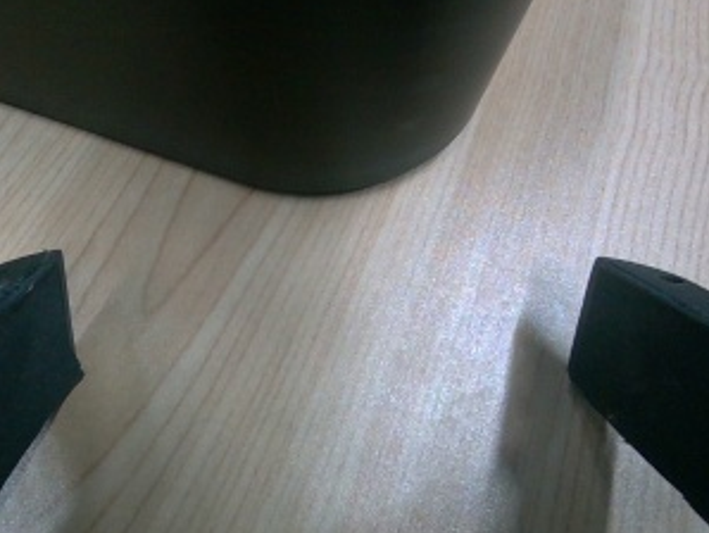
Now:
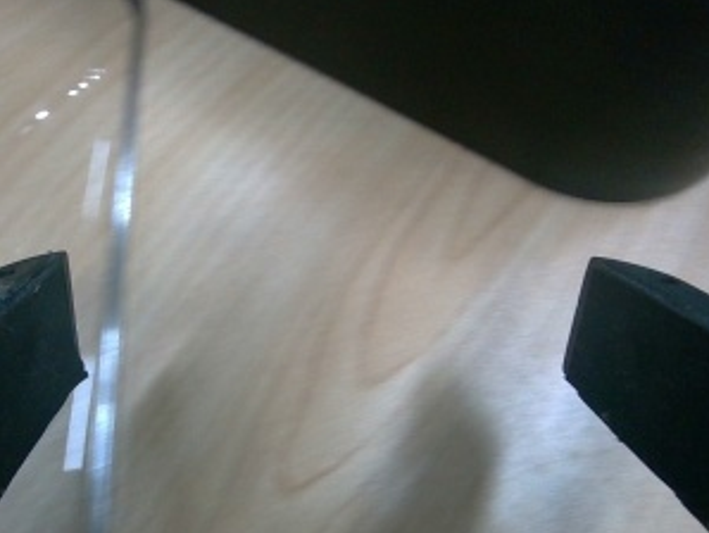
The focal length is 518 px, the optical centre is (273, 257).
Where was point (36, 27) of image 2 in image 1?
out of view
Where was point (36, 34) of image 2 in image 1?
out of view
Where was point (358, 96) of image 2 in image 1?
[31, 118]
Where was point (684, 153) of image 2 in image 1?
[385, 122]
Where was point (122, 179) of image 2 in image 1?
out of view
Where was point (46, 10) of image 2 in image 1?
out of view
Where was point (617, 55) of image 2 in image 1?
[218, 15]
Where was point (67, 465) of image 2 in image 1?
out of view
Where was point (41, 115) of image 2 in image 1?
out of view
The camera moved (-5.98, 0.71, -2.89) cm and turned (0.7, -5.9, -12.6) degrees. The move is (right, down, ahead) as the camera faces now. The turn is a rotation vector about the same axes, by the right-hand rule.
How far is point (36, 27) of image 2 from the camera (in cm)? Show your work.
In image 1: out of view, so can't triangulate
Depth by eye ≈ 16.5 cm
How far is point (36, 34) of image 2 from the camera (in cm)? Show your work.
In image 1: out of view, so can't triangulate
Depth by eye ≈ 16.3 cm
